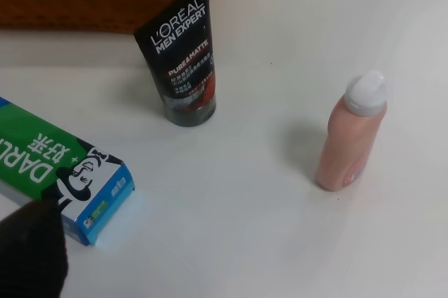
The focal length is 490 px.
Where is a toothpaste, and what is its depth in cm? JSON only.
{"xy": [55, 174], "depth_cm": 36.4}
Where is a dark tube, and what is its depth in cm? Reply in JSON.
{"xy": [181, 59], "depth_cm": 37.6}
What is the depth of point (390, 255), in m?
0.372
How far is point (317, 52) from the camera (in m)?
0.495
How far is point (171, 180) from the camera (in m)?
0.409
